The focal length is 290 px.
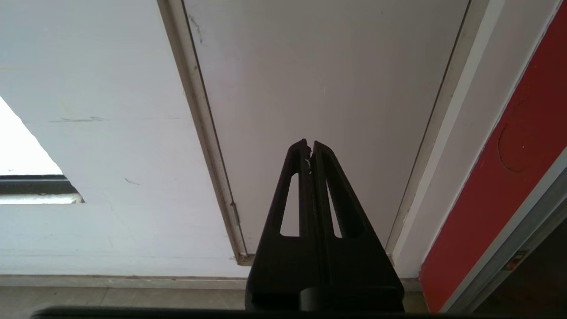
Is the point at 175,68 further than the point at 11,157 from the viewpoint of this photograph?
No

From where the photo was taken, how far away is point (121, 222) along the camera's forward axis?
4.313 feet

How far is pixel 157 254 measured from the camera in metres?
1.48

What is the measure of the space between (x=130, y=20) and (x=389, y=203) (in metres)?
1.12

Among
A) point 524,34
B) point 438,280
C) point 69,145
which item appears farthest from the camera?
point 438,280

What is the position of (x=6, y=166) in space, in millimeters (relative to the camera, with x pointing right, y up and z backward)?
(-1238, -14, -1262)

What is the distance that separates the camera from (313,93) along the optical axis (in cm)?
87.9

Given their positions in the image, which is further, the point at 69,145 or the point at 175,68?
the point at 69,145

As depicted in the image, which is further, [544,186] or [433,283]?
[433,283]

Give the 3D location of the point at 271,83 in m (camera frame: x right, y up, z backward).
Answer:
(-0.041, 0.238, -0.863)

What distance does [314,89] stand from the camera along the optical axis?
0.87 m

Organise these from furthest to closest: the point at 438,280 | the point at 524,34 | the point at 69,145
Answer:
1. the point at 438,280
2. the point at 69,145
3. the point at 524,34

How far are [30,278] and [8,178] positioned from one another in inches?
32.03

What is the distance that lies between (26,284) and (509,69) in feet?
8.60

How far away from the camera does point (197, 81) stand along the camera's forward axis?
868 millimetres

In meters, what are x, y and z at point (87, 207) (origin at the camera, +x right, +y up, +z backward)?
(-0.881, -0.194, -1.263)

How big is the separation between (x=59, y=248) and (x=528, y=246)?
6.645ft

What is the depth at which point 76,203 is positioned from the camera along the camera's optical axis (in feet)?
4.11

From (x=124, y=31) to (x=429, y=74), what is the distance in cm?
85.7

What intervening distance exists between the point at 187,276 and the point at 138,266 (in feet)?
0.88

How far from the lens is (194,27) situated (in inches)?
29.96

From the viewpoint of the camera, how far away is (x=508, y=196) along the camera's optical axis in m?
0.85

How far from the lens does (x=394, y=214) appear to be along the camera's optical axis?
129.1cm
